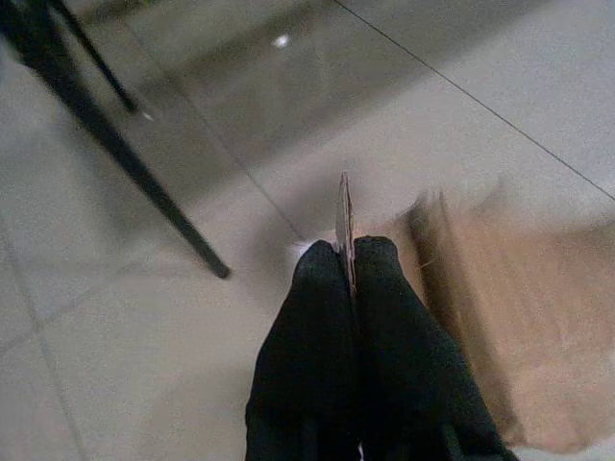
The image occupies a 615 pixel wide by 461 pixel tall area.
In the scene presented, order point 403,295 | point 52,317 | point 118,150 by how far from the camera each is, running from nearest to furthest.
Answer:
point 403,295 → point 118,150 → point 52,317

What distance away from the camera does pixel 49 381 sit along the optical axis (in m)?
0.763

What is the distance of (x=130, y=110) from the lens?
1048 mm

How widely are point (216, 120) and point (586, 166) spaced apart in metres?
0.875

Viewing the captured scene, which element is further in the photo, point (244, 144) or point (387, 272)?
point (244, 144)

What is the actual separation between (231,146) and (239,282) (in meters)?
0.355

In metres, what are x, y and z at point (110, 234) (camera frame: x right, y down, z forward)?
(-0.457, 0.015, 0.886)

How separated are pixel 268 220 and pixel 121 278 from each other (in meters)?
0.340

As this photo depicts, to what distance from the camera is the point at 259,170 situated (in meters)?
0.925

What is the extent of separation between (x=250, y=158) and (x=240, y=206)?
131 mm

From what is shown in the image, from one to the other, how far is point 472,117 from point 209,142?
2.115ft

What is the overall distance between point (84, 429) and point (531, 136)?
1114mm

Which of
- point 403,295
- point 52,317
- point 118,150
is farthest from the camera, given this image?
point 52,317

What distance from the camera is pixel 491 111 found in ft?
3.048

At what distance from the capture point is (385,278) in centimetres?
7.5

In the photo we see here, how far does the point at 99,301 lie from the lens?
82.3 centimetres

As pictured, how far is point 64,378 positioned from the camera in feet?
2.497

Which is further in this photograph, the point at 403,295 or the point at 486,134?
the point at 486,134

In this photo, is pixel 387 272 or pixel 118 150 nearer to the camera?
pixel 387 272

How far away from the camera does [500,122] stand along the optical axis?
0.915 meters

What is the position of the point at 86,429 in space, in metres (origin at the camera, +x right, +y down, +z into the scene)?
(-0.413, 0.374, 0.714)

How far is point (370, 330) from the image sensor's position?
66mm

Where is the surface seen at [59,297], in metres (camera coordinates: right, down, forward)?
(-0.544, 0.149, 0.837)
